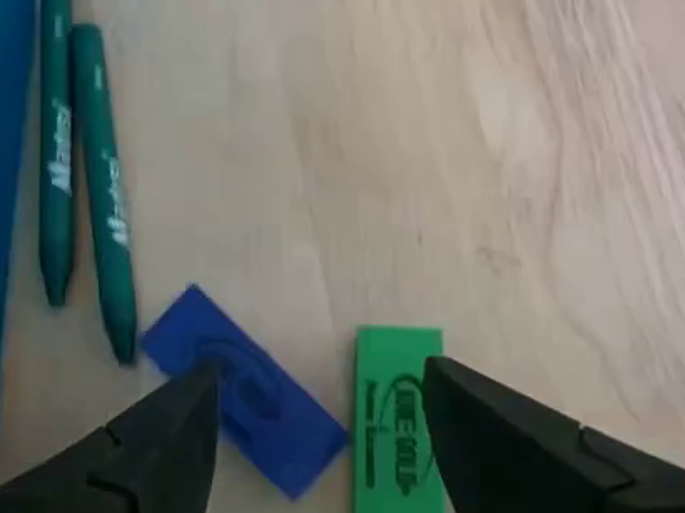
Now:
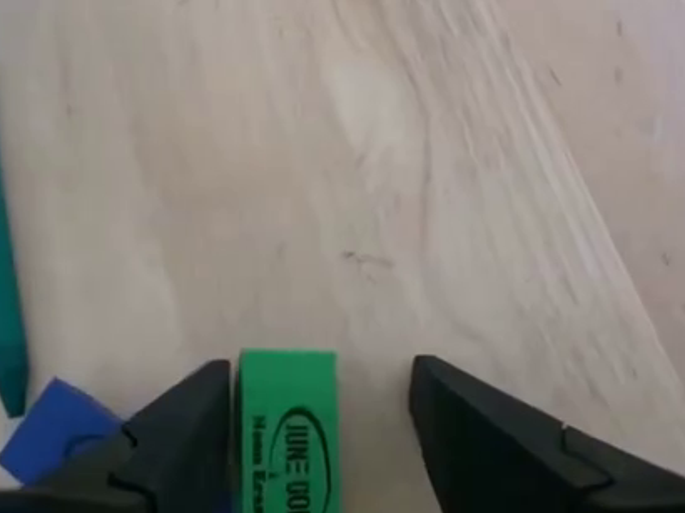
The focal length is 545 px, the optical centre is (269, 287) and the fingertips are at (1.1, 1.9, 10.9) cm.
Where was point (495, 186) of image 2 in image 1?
[617, 204]
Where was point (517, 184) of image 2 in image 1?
[638, 207]
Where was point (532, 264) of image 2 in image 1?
[645, 278]
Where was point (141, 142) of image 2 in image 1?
[295, 126]
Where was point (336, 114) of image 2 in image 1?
[478, 120]
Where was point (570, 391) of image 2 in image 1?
[669, 394]
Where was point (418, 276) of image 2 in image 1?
[542, 276]
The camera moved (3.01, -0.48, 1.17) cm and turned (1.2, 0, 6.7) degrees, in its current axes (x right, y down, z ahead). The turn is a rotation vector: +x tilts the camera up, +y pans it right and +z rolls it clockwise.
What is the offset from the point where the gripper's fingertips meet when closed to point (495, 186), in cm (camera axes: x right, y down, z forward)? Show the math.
Same point in image 1: (617, 204)
Lens distortion: small
With the camera's turn undone = (617, 204) rotated by (-1.2, 0, -6.7) degrees = (604, 176)
Disparity in x = 604 − 495 = 109 px
Pixels from centre = 604 − 269 = 335 px
Depth = (focal length × move right − pixels from centre × move ahead) ÷ disparity = (545 × 3.01 − 335 × 1.17) ÷ 109 = (1640.45 − 391.95) ÷ 109 = 1248.5 ÷ 109 = 11.5 cm
Right of the camera = (x − centre x) × depth ÷ focal length = (495 − 269) × 11.5 ÷ 545 = 4.8 cm
Down from the camera = (y − centre y) × depth ÷ focal length = (186 − 287) × 11.5 ÷ 545 = -2.1 cm
Offset = (right, down, depth) − fingertips = (4.8, -2.1, 11.5) − (1.1, 1.9, 10.9) = (3.7, -4.0, 0.6) cm
Between the fingers? no
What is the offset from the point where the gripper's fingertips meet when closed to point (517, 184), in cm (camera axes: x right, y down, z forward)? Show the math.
Same point in image 1: (638, 207)
Lens distortion: small
With the camera's turn undone = (638, 207) rotated by (-1.2, 0, -6.7) degrees = (626, 176)
Disparity in x = 626 − 517 = 109 px
Pixels from centre = 626 − 269 = 357 px
Depth = (focal length × move right − pixels from centre × move ahead) ÷ disparity = (545 × 3.01 − 357 × 1.17) ÷ 109 = (1640.45 − 417.69) ÷ 109 = 1222.76 ÷ 109 = 11.2 cm
Right of the camera = (x − centre x) × depth ÷ focal length = (517 − 269) × 11.2 ÷ 545 = 5.1 cm
Down from the camera = (y − centre y) × depth ÷ focal length = (184 − 287) × 11.2 ÷ 545 = -2.1 cm
Offset = (right, down, depth) − fingertips = (5.1, -2.1, 11.2) − (1.1, 1.9, 10.9) = (4.0, -4.0, 0.3) cm
Between the fingers? no
